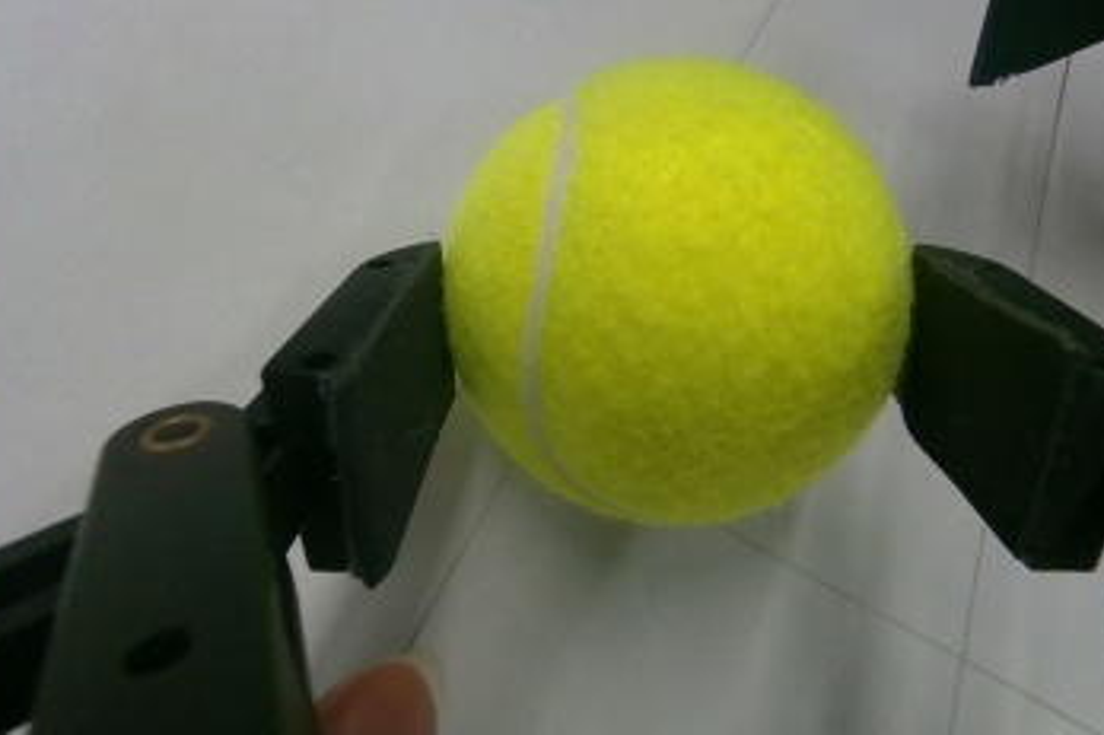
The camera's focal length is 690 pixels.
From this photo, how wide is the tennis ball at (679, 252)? roughly 2.5 inches
